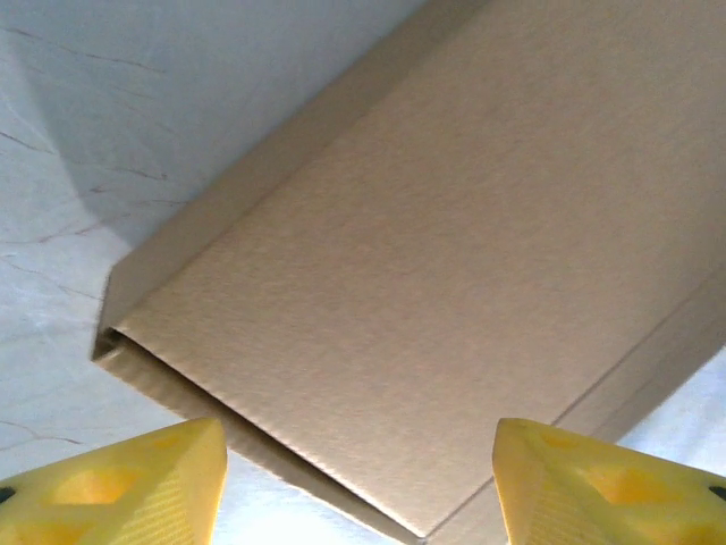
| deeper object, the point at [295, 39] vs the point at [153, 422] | the point at [153, 422] |
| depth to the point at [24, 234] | 0.111 metres |
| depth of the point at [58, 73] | 0.101 metres |
